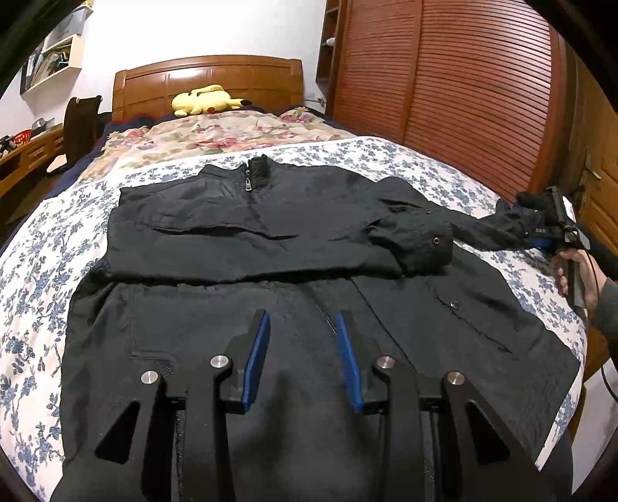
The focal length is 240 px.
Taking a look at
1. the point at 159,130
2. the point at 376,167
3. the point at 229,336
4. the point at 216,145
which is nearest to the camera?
the point at 229,336

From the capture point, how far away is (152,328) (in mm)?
178

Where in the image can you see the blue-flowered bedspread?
[39, 247]

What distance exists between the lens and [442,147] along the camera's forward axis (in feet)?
2.62

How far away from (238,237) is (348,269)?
0.14 metres

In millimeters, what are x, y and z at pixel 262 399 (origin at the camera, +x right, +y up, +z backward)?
(-29, -98, -146)

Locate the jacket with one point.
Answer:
[270, 309]

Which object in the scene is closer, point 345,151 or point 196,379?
point 196,379

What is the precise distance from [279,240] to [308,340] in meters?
0.15

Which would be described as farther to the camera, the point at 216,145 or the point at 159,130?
the point at 159,130

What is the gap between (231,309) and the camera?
20.8 centimetres

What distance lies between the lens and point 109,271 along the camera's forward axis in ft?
0.66

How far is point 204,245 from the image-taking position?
0.914 feet

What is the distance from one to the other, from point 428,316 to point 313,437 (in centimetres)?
16.7

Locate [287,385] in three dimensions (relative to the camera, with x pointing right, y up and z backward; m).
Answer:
(-0.011, -0.091, -0.157)

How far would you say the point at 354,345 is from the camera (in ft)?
0.28

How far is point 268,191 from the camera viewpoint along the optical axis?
0.42 metres

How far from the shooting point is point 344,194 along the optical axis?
43.8 centimetres

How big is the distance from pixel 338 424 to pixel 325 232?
25.4 centimetres
